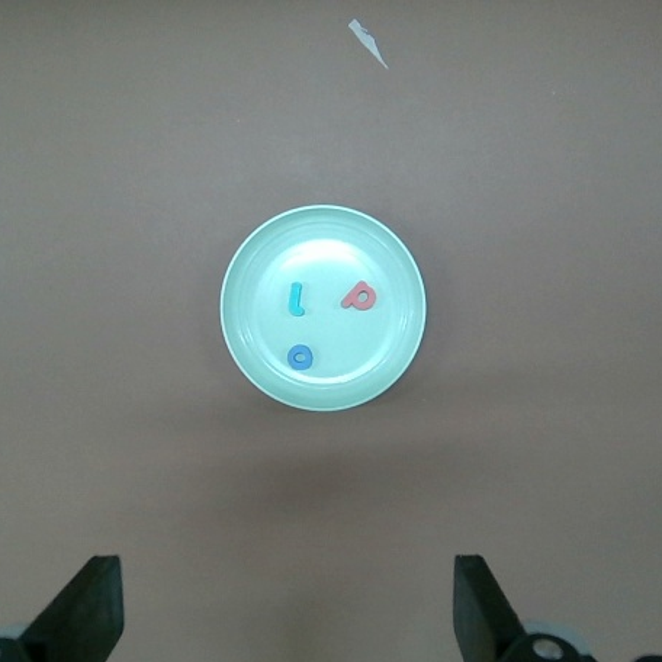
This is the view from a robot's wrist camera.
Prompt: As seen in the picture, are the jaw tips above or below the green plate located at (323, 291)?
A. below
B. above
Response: A

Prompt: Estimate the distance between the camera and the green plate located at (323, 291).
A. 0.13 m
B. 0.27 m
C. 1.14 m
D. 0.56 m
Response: D

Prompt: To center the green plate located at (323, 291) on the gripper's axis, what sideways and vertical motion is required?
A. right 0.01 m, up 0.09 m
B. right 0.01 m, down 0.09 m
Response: A

